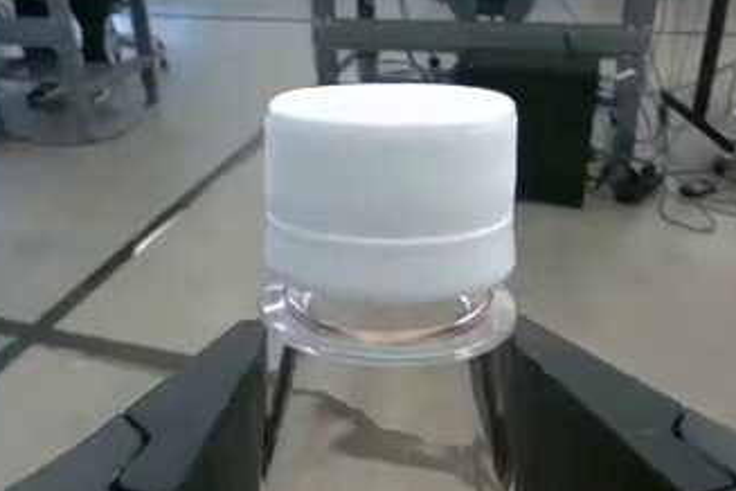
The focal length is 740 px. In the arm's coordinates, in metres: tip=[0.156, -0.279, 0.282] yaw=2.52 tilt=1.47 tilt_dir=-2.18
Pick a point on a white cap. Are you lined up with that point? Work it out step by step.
White cap: pixel (392, 192)
Going straight down, the gripper lands at: (395, 357)
Offset right in the image ≈ 0.001 m
Offset up in the image ≈ -0.001 m
Image right, in the arm's axes = (cos(yaw), sin(yaw)) = (cos(2.52), sin(2.52)) = (-0.813, 0.582)
Image up, in the arm's axes = (-sin(yaw), cos(yaw)) = (-0.582, -0.813)
Move = offset right × image right + offset up × image up = 0.001 × (-0.813, 0.582) + (-0.001) × (-0.582, -0.813) = (0.000, 0.001) m
New position = tip + move = (0.156, -0.279) + (0.000, 0.001) = (0.156, -0.278) m
Distance to move = √(0.000² + 0.001²) = 0.001 m
Lined up (within 0.02 m)? 0.001 < 0.02, so yes
